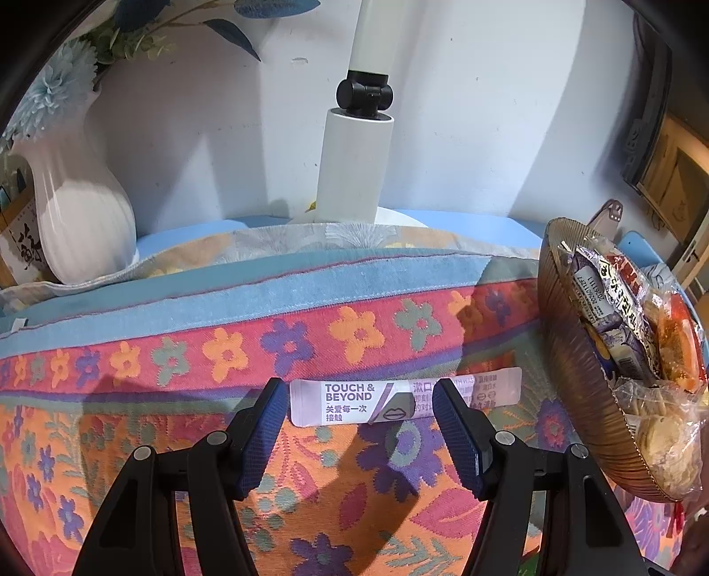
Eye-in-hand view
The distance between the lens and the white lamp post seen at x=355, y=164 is 16.2 cm.
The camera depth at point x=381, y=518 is 10.4 cm.
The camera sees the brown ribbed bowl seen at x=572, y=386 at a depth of 11.4 cm.
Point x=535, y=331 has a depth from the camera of 18.1 cm.
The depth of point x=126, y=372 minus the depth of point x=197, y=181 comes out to -7.7 cm.
